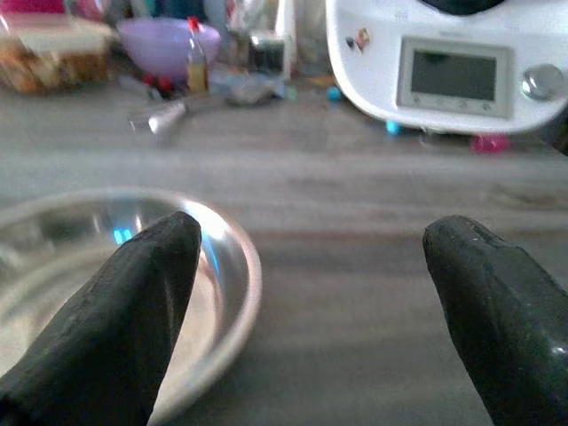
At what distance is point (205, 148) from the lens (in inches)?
12.72

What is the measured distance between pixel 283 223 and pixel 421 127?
0.236 metres

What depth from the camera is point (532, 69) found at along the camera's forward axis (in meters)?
0.373

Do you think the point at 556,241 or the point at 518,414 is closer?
the point at 518,414

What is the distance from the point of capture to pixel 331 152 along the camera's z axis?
34.0 centimetres

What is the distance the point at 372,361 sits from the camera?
152 mm

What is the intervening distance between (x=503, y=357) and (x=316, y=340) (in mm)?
103

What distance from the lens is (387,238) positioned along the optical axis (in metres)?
0.229

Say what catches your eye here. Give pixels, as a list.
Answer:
- bowl [98,258]

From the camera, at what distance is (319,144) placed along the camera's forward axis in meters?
0.355

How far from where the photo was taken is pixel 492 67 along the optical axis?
37.7cm

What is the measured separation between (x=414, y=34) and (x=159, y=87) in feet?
0.998

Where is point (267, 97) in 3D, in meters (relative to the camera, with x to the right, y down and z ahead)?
(-0.021, -0.144, 0.464)

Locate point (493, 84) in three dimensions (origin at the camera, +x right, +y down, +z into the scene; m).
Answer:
(0.219, -0.129, 0.374)

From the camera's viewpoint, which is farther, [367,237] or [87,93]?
[87,93]

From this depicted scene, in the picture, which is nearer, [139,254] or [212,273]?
[139,254]

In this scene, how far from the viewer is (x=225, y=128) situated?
36.8cm

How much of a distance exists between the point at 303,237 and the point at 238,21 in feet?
1.492
